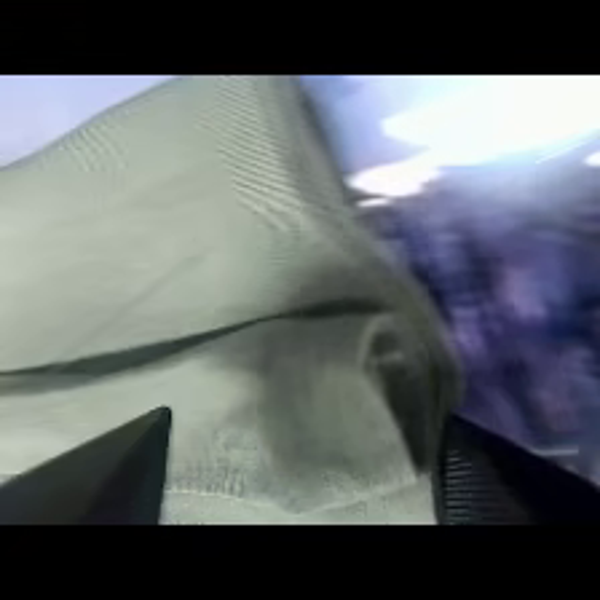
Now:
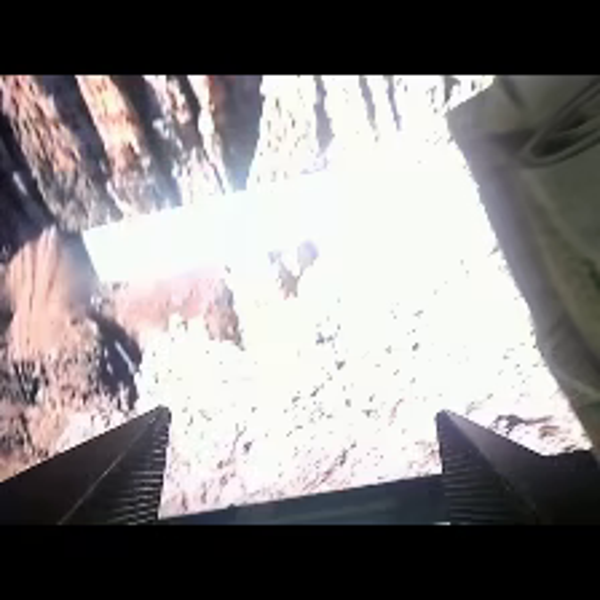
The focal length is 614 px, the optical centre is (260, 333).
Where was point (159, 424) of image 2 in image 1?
on the gripper
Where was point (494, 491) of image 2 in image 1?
on the gripper
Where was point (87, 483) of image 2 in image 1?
on the gripper
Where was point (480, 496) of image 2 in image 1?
on the gripper
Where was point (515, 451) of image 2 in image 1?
on the gripper
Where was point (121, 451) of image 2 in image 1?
on the gripper
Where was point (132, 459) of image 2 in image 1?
on the gripper
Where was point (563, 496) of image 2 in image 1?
on the gripper
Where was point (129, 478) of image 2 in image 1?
on the gripper
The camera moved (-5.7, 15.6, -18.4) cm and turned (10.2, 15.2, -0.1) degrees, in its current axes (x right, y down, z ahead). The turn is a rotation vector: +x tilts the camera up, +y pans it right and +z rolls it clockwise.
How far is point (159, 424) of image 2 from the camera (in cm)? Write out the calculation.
In image 1: it moves with the camera, so can't triangulate
Depth by eye ≈ 15.9 cm
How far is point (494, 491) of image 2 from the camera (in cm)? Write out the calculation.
In image 1: it moves with the camera, so can't triangulate
Depth by eye ≈ 13.6 cm
